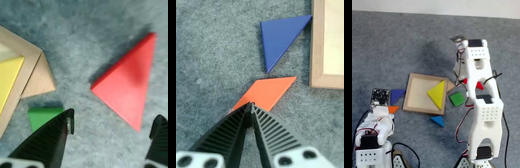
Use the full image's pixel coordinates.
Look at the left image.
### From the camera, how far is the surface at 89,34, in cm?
Maybe 12.6 centimetres.

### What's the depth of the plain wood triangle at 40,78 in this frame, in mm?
Roughly 136 millimetres.

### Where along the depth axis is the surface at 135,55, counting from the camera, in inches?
Roughly 4.8 inches.

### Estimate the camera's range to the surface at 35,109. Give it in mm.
I'd estimate 157 millimetres.

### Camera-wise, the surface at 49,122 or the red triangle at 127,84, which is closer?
The surface at 49,122 is in front.

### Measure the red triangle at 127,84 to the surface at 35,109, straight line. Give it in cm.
Somewhere around 9.2 centimetres.

